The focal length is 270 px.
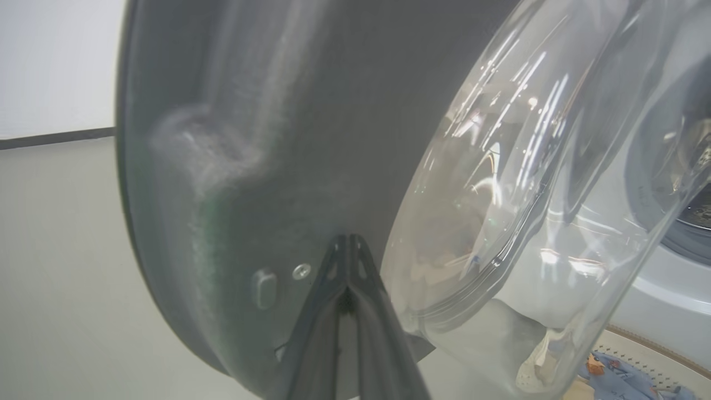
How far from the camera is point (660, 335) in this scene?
435 mm

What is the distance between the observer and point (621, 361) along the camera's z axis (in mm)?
471

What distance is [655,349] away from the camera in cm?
43.3
